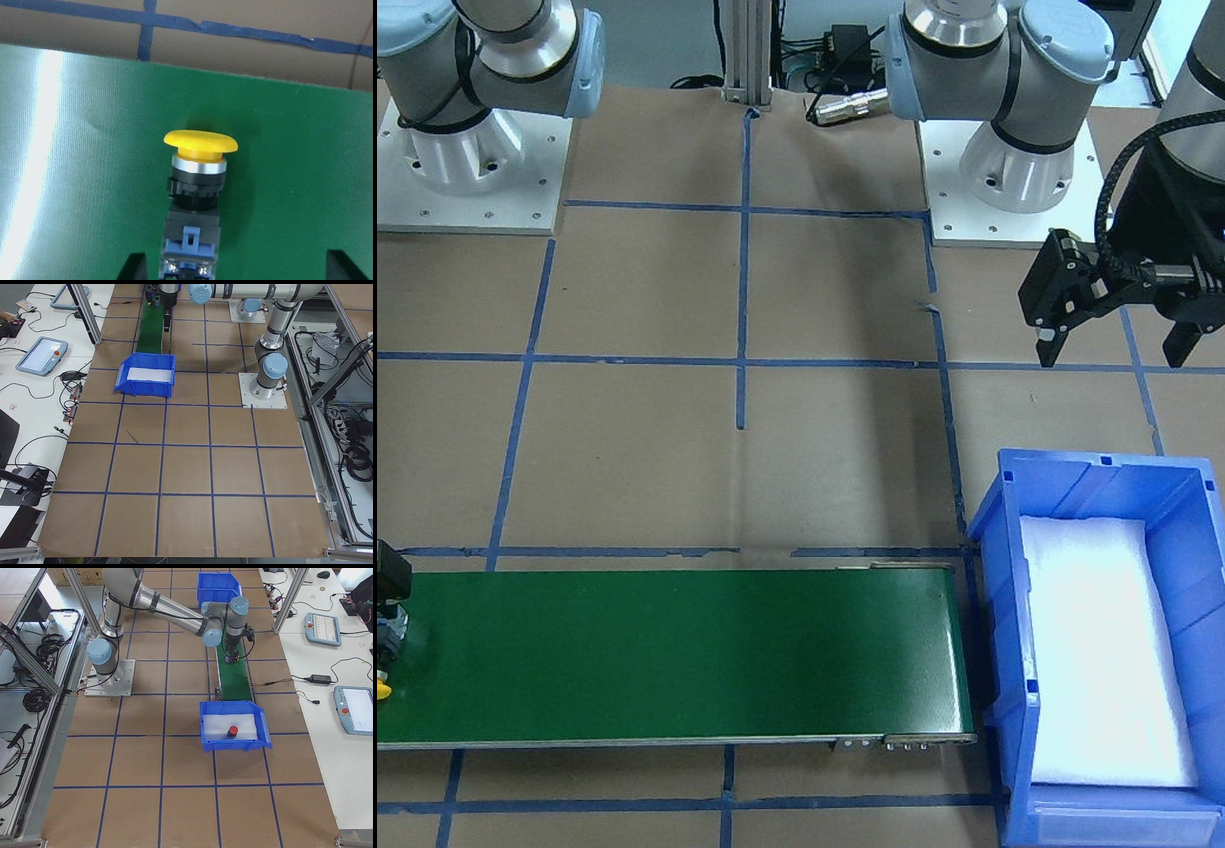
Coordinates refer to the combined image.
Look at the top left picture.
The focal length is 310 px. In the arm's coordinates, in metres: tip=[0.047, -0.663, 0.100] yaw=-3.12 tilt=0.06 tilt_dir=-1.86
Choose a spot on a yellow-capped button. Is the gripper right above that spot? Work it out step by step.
Yellow-capped button: at (195, 207)
Where the gripper would land: (230, 240)
Gap right in the picture ≈ -0.019 m
Gap up in the picture ≈ 0.027 m
Picture right, in the arm's axes = (cos(yaw), sin(yaw)) = (cos(-3.12), sin(-3.12)) = (-1.000, -0.022)
Picture up, in the arm's axes = (-sin(yaw), cos(yaw)) = (0.022, -1.000)
Move = gap right × picture right + gap up × picture up = -0.019 × (-1.000, -0.022) + 0.027 × (0.022, -1.000) = (0.020, -0.027) m
New position = tip + move = (0.047, -0.663) + (0.020, -0.027) = (0.067, -0.690) m
Length of the move = √(0.020² + (-0.027)²) = 0.034 m
Lined up (within 0.02 m)? 0.034 ≥ 0.02, so no
